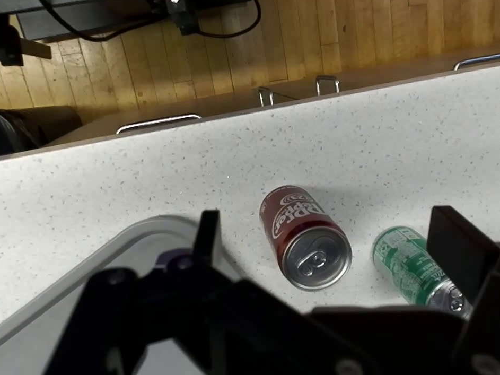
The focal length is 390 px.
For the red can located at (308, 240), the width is 1.9 inches.
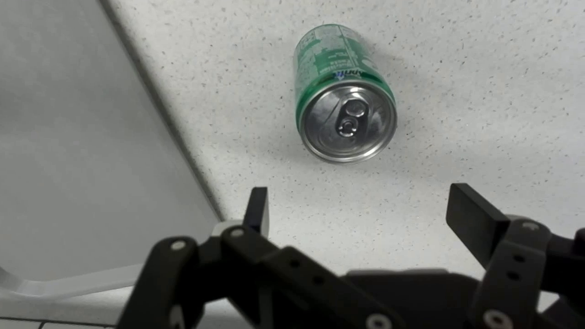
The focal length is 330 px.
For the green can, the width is 2.0 inches.
